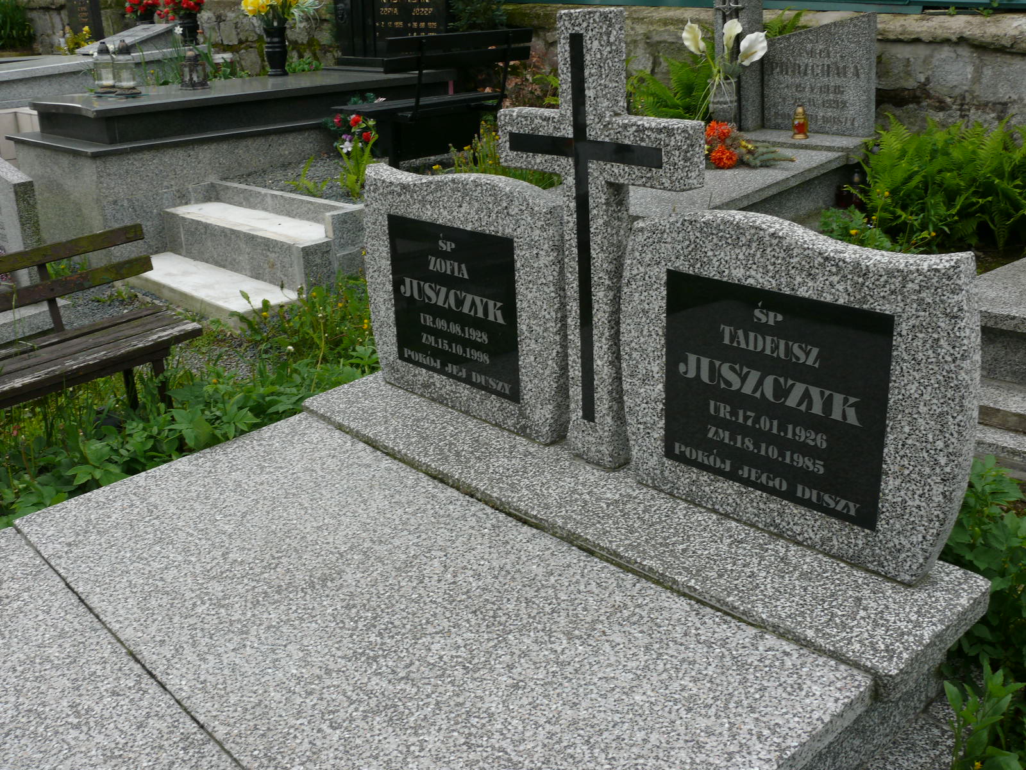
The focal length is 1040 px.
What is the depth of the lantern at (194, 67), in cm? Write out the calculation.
Endpoints: (194, 47), (194, 89)
Physical size ≈ 22.7 cm
Apparent size = 89 - 47 = 42 px
Distance = focal length × physical size / apparent size = 1040 × 22.7 / 42 = 562.1 cm
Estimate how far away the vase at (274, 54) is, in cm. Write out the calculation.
Endpoints: (274, 25), (277, 76)
Physical size ≈ 32.1 cm
Apparent size = √((277 - 274)² + (76 - 25)²) = 51 px
Distance = focal length × physical size / apparent size = 1040 × 32.1 / 51 = 654.6 cm
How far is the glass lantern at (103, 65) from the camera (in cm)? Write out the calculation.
Endpoints: (103, 41), (103, 96)
Physical size ≈ 28.9 cm
Apparent size = 96 - 41 = 55 px
Distance = focal length × physical size / apparent size = 1040 × 28.9 / 55 = 546.5 cm
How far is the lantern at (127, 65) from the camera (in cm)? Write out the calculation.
Endpoints: (123, 40), (126, 97)
Physical size ≈ 33.1 cm
Apparent size = √((126 - 123)² + (97 - 40)²) = 57 px
Distance = focal length × physical size / apparent size = 1040 × 33.1 / 57 = 603.9 cm
